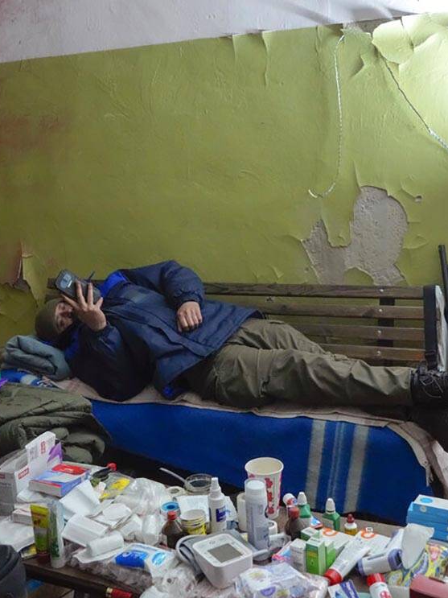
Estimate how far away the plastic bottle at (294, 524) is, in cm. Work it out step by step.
Endpoints: (293, 505), (293, 540)
True size ≈ 8.7 cm
Size in pixels = 540 - 505 = 35 px
Focal length ≈ 630 px
Depth = focal length · true size / size in pixels = 630 · 8.7 / 35 = 156.6 cm
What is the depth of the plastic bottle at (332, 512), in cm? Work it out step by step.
Endpoints: (331, 497), (335, 530)
True size ≈ 8.5 cm
Size in pixels = √((335 - 331)² + (530 - 497)²) = 33 px
Depth = focal length · true size / size in pixels = 630 · 8.5 / 33 = 162.3 cm
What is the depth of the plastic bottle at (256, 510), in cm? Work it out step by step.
Endpoints: (254, 479), (259, 550)
True size ≈ 17.1 cm
Size in pixels = √((259 - 254)² + (550 - 479)²) = 71 px
Depth = focal length · true size / size in pixels = 630 · 17.1 / 71 = 151.7 cm
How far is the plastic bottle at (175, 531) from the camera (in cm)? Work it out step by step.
Endpoints: (166, 512), (176, 545)
True size ≈ 8.5 cm
Size in pixels = √((176 - 166)² + (545 - 512)²) = 34 px
Depth = focal length · true size / size in pixels = 630 · 8.5 / 34 = 157.5 cm
